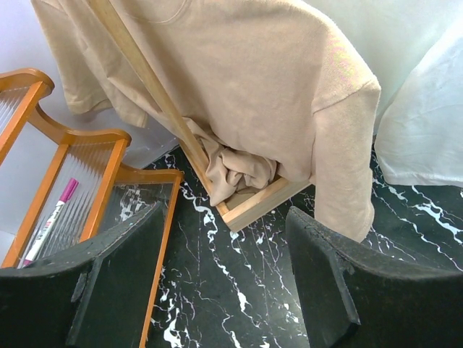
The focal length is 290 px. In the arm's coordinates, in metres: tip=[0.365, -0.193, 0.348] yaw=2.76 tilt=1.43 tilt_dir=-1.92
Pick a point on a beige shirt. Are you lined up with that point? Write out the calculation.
Beige shirt: pixel (265, 80)
Going straight down, the gripper lands at: (284, 303)
Gap right in the picture ≈ 0.027 m (as if seen from straight overhead; perspective puts the point's pixel left of the landing spot)
Gap up in the picture ≈ 0.125 m
Picture right, in the arm's axes = (cos(yaw), sin(yaw)) = (cos(2.76), sin(2.76)) = (-0.928, 0.372)
Picture up, in the arm's axes = (-sin(yaw), cos(yaw)) = (-0.372, -0.928)
Move = gap right * picture right + gap up * picture up = 0.027 * (-0.928, 0.372) + 0.125 * (-0.372, -0.928) = (-0.072, -0.106) m
Goal = tip + move = (0.365, -0.193) + (-0.072, -0.106) = (0.293, -0.299) m
Length of the move = sqrt((-0.072)^2 + (-0.106)^2) = 0.128 m
Lined up (within 0.02 m)? 0.128 >= 0.02, so no
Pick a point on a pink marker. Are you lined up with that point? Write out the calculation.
Pink marker: pixel (73, 183)
Going straight down, the gripper lands at: (284, 303)
Gap right in the picture ≈ -0.305 m
Gap up in the picture ≈ 0.166 m
Picture right, in the arm's axes = (cos(yaw), sin(yaw)) = (cos(2.76), sin(2.76)) = (-0.928, 0.372)
Picture up, in the arm's axes = (-sin(yaw), cos(yaw)) = (-0.372, -0.928)
Move = gap right * picture right + gap up * picture up = -0.305 * (-0.928, 0.372) + 0.166 * (-0.372, -0.928) = (0.221, -0.268) m
Goal = tip + move = (0.365, -0.193) + (0.221, -0.268) = (0.586, -0.461) m
Length of the move = sqrt(0.221^2 + (-0.268)^2) = 0.347 m
Lined up (within 0.02 m)? 0.347 >= 0.02, so no
